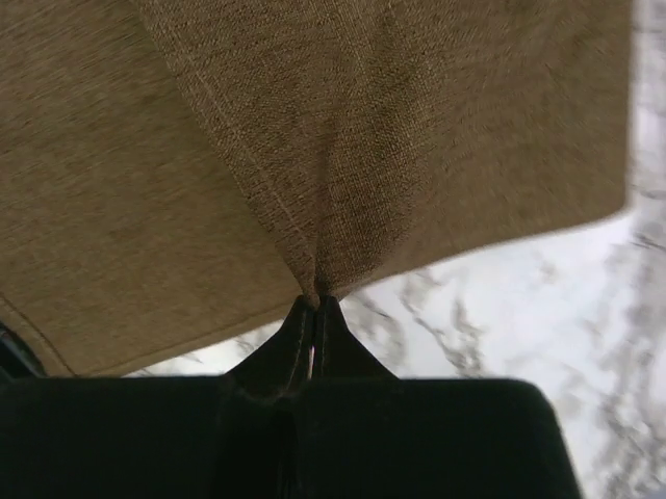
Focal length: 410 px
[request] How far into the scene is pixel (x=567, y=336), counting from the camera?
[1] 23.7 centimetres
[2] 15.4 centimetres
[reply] 1
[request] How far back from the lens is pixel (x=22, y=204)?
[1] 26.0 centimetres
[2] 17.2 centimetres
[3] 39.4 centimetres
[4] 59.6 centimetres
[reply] 2
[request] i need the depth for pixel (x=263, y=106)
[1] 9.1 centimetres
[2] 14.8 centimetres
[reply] 2
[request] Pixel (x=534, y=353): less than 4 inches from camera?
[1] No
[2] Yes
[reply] 1
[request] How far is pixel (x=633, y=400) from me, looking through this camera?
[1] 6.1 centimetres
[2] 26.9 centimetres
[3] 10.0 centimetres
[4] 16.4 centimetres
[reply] 2
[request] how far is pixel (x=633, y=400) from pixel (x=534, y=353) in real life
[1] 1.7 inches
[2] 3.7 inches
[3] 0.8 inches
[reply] 2
